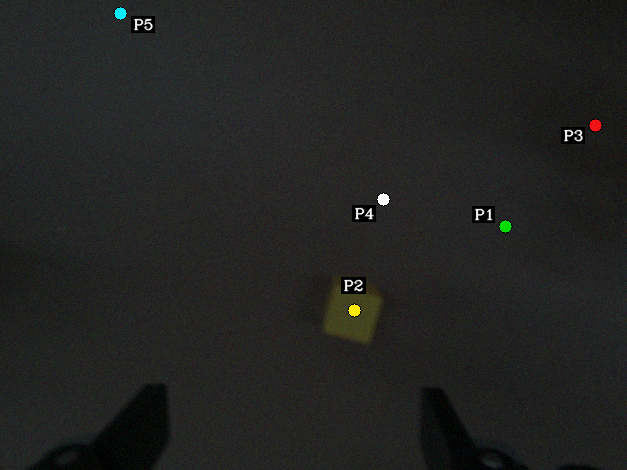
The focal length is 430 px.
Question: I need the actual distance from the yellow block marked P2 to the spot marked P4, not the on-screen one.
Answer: 122 mm.

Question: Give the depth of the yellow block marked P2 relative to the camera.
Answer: 430 mm.

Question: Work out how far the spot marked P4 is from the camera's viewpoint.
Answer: 463 mm.

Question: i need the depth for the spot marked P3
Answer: 444 mm.

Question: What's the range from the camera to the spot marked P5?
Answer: 445 mm.

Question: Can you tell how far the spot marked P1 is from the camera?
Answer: 462 mm.

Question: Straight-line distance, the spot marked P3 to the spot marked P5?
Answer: 506 mm.

